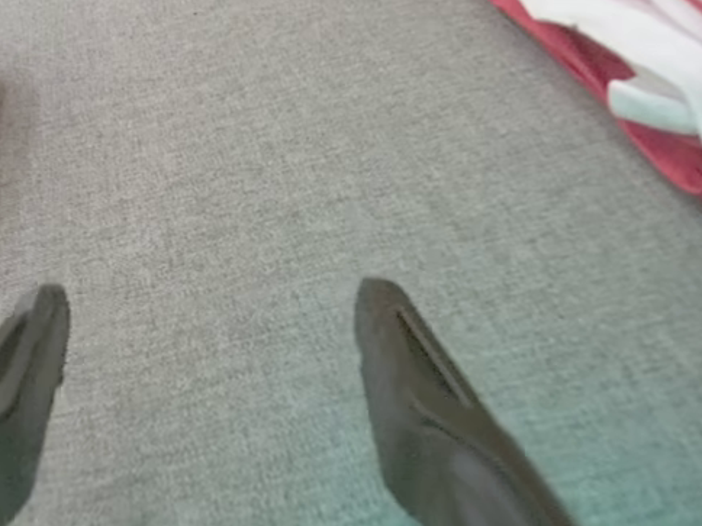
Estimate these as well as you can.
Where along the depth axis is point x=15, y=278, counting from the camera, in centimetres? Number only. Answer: 15.0
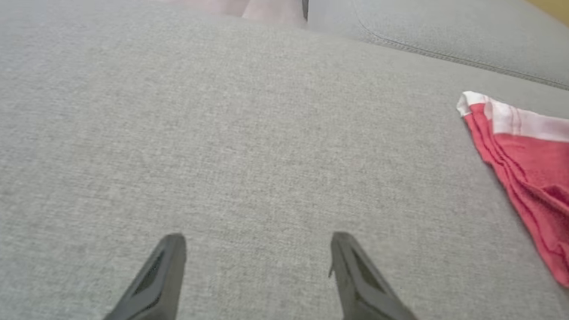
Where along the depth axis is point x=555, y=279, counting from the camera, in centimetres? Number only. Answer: 16.3
